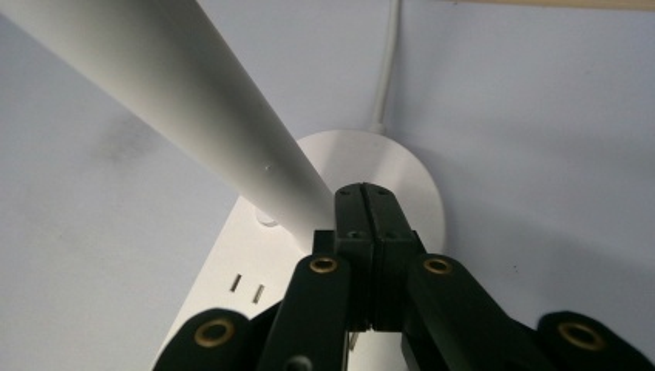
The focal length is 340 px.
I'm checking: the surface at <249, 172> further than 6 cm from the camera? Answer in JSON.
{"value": true}
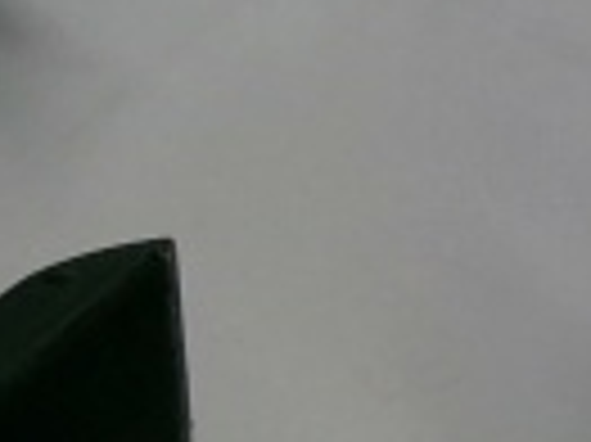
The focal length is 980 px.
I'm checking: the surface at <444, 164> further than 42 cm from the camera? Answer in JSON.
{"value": false}
